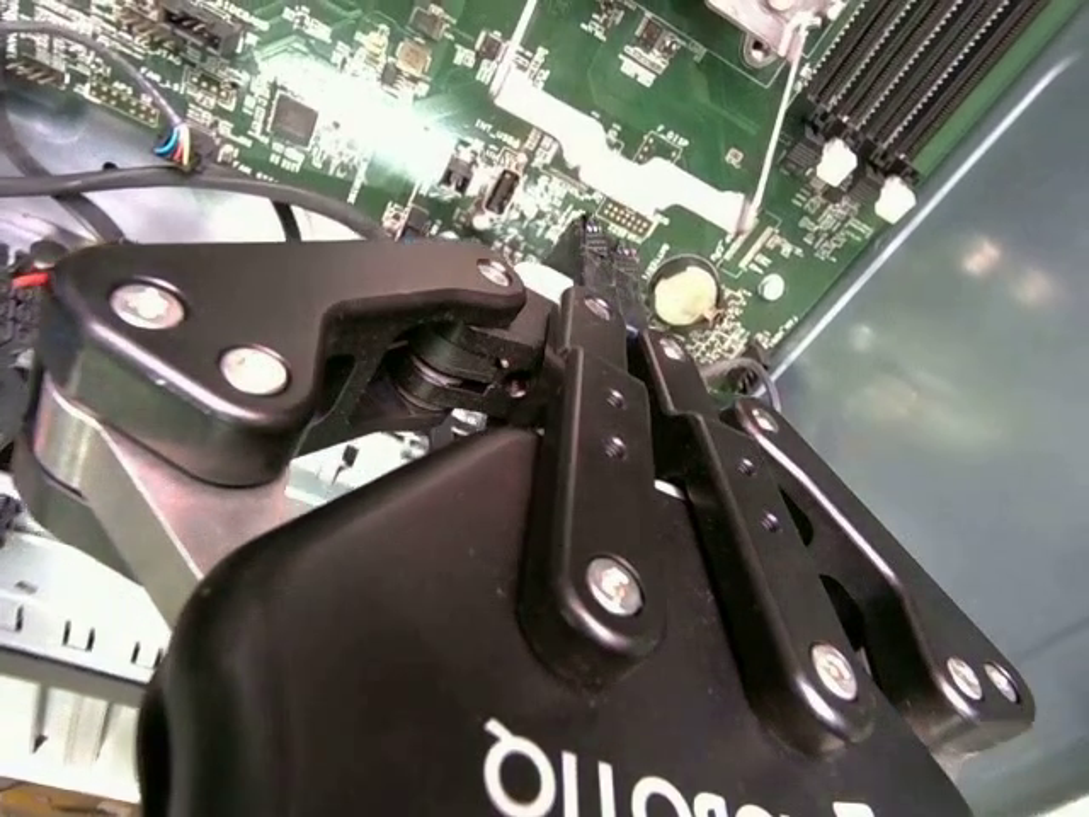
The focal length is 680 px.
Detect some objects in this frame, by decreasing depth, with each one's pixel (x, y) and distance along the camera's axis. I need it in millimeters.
black cable: [713, 373]; 227 mm
black cable: [291, 230]; 205 mm
black cable: [216, 177]; 183 mm
black cable: [96, 220]; 181 mm
green circuit board: [387, 108]; 180 mm
black memory slot: [916, 137]; 177 mm
black memory slot: [853, 48]; 167 mm
black cable: [174, 119]; 166 mm
black memory slot: [952, 45]; 165 mm
black memory slot: [916, 36]; 164 mm

